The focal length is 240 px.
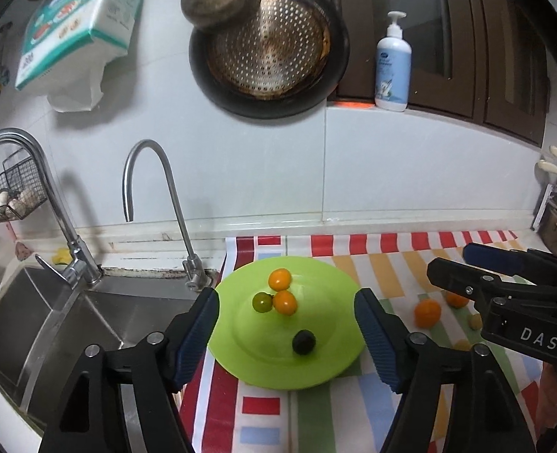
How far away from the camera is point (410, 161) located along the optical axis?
1.200 feet

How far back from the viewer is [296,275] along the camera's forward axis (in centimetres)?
36.1

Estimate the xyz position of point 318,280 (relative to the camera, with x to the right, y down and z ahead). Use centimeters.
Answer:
(6.1, 8.1, 34.8)

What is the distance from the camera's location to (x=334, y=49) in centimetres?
24.4

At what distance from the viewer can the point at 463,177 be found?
37.5cm

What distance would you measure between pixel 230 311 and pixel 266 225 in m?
0.173

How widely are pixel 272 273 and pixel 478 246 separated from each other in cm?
26.7

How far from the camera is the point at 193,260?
357 mm

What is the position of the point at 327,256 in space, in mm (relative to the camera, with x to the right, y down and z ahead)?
(87, 53, 413)

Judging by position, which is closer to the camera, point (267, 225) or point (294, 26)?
point (294, 26)

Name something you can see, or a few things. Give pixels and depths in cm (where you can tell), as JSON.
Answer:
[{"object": "green fruit", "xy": [262, 302], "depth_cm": 30.1}, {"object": "steel sink", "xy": [38, 315]}, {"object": "green plate", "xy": [327, 370], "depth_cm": 22.2}, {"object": "pan", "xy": [268, 45], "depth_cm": 23.7}, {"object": "soap bottle", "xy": [392, 67], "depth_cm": 28.4}, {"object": "dark fruit", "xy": [304, 342], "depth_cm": 24.5}]

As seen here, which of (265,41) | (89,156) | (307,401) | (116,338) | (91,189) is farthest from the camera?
(91,189)

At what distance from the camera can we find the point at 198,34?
229mm

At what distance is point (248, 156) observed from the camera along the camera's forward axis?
367 mm

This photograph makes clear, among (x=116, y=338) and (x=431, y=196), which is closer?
(x=116, y=338)

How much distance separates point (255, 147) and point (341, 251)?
23.6 cm

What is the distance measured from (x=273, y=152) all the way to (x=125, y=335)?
384 millimetres

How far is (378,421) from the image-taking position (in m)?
0.170
